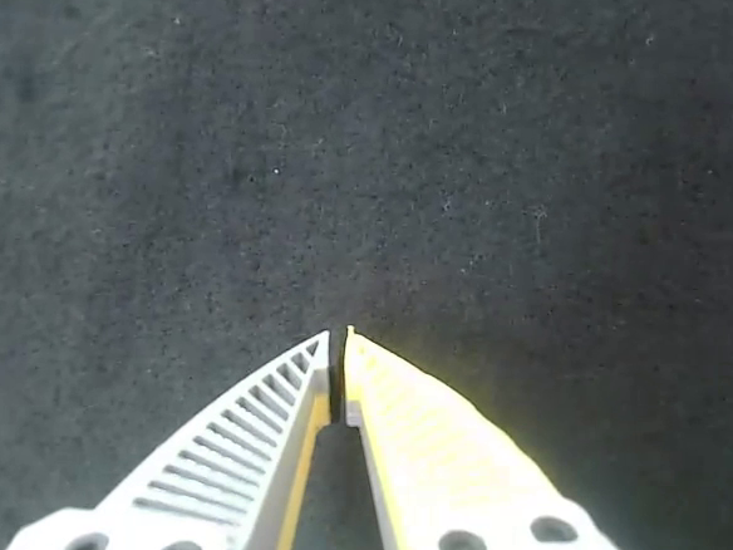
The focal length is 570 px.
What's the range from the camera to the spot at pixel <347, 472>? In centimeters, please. That's 15.9 cm.
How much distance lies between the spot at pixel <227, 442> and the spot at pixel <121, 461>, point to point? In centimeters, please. I get 8.4 cm.
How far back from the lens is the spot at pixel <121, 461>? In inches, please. The depth is 6.6 in.
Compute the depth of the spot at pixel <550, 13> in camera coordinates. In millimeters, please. Maybe 183 mm.
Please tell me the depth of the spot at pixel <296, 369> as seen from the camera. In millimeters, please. The spot at pixel <296, 369> sits about 128 mm away.
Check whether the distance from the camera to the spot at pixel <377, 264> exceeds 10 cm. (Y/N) Y
